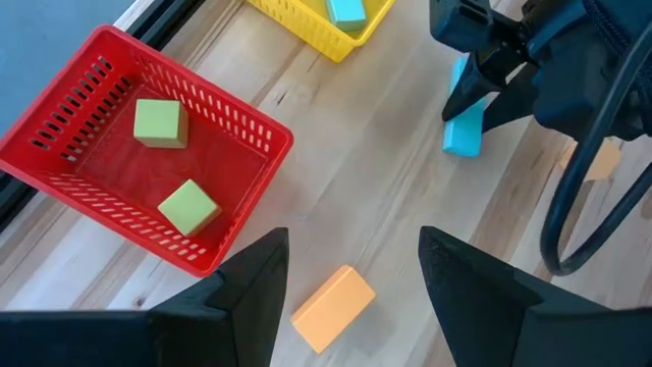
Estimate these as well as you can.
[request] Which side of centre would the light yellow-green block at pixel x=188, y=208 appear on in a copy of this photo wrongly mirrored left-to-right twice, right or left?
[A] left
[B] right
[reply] [A] left
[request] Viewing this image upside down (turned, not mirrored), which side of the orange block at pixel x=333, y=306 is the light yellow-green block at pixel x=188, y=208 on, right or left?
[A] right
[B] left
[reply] [A] right
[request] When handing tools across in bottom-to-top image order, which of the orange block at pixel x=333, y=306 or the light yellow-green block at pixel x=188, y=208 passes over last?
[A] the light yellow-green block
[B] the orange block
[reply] [A] the light yellow-green block
